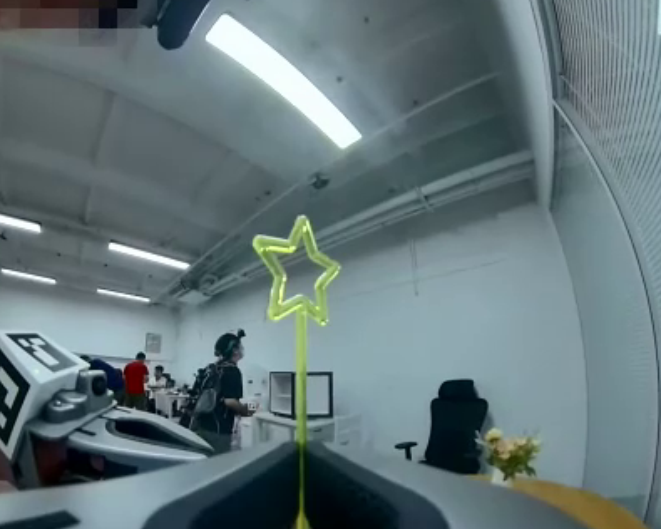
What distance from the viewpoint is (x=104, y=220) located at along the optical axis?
11.663 feet

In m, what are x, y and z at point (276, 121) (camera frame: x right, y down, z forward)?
(-0.549, -1.599, 2.668)

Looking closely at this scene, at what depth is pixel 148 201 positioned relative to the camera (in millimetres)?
3290

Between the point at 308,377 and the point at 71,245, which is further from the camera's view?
the point at 71,245

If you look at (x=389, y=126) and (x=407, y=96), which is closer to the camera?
(x=389, y=126)

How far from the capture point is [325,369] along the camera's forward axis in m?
3.002

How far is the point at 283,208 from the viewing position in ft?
11.779

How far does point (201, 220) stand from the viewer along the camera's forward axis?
388.3 centimetres

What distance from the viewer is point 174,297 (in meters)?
5.126

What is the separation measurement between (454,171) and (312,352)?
9.002ft

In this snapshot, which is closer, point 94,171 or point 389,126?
point 389,126

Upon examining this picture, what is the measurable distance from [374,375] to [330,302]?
111.3cm

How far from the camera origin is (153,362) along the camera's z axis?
5006mm

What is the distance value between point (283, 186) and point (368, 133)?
1.429m

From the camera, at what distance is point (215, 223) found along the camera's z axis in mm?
4007

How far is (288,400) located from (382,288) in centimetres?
163.5

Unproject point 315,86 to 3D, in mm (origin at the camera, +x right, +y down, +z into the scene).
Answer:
(-70, -1160, 1533)

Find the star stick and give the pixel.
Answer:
(298, 392)
